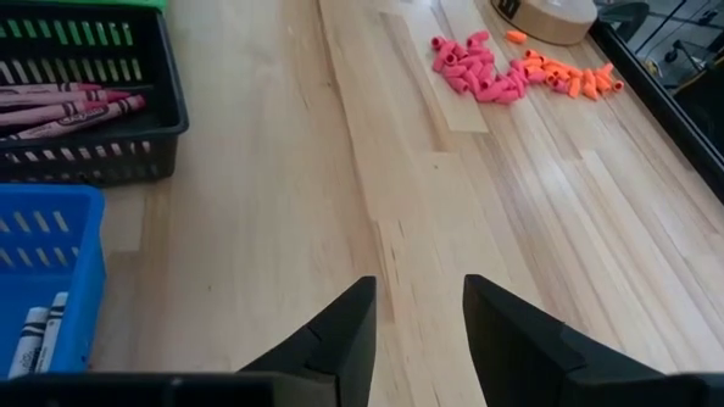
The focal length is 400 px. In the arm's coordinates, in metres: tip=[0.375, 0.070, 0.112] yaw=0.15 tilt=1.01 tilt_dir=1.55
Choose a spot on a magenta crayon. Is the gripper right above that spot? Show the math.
Magenta crayon: pixel (90, 117)
Where the gripper would land: (347, 391)
Offset right in the picture ≈ -0.175 m
Offset up in the picture ≈ 0.148 m
Picture right, in the arm's axes = (cos(yaw), sin(yaw)) = (cos(0.15), sin(0.15)) = (0.989, 0.149)
Picture up, in the arm's axes = (-sin(yaw), cos(yaw)) = (-0.149, 0.989)
Move = offset right × picture right + offset up × picture up = -0.175 × (0.989, 0.149) + 0.148 × (-0.149, 0.989) = (-0.195, 0.120) m
New position = tip + move = (0.375, 0.070) + (-0.195, 0.120) = (0.180, 0.190) m
Length of the move = √((-0.195)² + 0.120²) = 0.229 m
Lined up (within 0.02 m)? 0.229 ≥ 0.02, so no
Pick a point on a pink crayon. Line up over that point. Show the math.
Pink crayon: pixel (33, 116)
Where the gripper would land: (347, 391)
Offset right in the picture ≈ -0.202 m
Offset up in the picture ≈ 0.140 m
Picture right, in the arm's axes = (cos(yaw), sin(yaw)) = (cos(0.15), sin(0.15)) = (0.989, 0.149)
Picture up, in the arm's axes = (-sin(yaw), cos(yaw)) = (-0.149, 0.989)
Move = offset right × picture right + offset up × picture up = -0.202 × (0.989, 0.149) + 0.140 × (-0.149, 0.989) = (-0.221, 0.108) m
New position = tip + move = (0.375, 0.070) + (-0.221, 0.108) = (0.154, 0.178) m
Length of the move = √((-0.221)² + 0.108²) = 0.246 m
Lined up before the move (within 0.02 m)? 0.246 ≥ 0.02, so no
